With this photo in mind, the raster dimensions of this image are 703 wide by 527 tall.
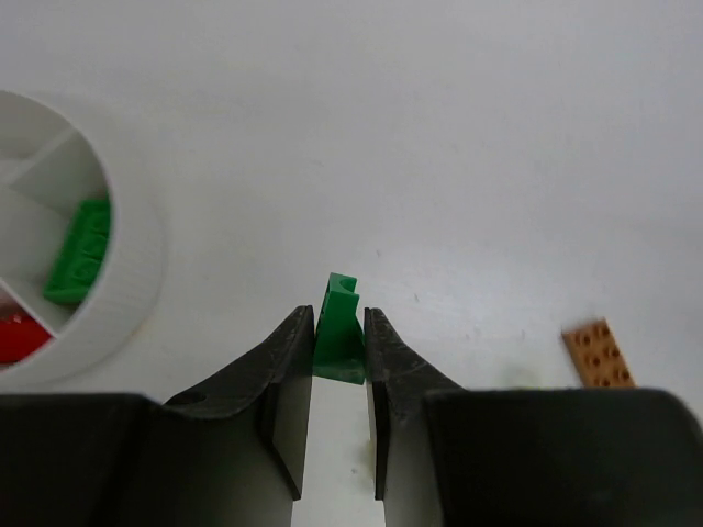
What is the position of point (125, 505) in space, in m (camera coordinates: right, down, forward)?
(-0.021, 0.021, 0.038)

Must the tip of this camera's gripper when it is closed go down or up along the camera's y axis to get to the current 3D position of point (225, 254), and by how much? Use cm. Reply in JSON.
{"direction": "up", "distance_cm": 2.7}

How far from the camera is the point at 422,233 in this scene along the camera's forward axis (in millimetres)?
315

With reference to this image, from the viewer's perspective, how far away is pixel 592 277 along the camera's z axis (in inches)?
12.62

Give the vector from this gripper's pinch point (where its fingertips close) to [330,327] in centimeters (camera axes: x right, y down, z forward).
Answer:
(-0.2, 0.3, -0.4)

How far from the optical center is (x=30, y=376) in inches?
8.66

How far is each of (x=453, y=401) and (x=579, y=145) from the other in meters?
0.366

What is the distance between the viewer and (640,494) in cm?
2.9

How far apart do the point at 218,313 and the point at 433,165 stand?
19.0cm

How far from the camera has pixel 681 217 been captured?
13.31 inches

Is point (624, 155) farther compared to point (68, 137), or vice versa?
point (624, 155)

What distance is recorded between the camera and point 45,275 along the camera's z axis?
22.4 centimetres

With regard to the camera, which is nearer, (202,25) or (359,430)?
(359,430)

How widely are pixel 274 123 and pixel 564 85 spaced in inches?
9.45

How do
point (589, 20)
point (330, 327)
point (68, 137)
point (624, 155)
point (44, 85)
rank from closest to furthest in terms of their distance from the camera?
point (330, 327), point (68, 137), point (44, 85), point (624, 155), point (589, 20)

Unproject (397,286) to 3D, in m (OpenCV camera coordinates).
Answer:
(0.030, 0.012, 0.305)

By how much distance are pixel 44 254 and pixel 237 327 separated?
117 millimetres

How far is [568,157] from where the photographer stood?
1.113ft

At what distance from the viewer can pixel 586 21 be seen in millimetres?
368

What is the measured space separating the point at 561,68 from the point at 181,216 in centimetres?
32.7

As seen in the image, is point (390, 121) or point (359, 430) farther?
point (390, 121)

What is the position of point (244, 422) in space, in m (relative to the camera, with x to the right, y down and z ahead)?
(-0.017, 0.023, 0.064)

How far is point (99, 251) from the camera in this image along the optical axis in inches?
9.34

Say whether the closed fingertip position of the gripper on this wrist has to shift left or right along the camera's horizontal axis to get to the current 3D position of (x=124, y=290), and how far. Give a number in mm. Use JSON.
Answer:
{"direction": "left", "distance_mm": 125}

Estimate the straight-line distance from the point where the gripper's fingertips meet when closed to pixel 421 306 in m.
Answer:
0.163

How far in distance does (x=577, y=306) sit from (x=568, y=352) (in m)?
0.035

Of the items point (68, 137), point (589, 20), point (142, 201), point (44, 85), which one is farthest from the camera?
point (589, 20)
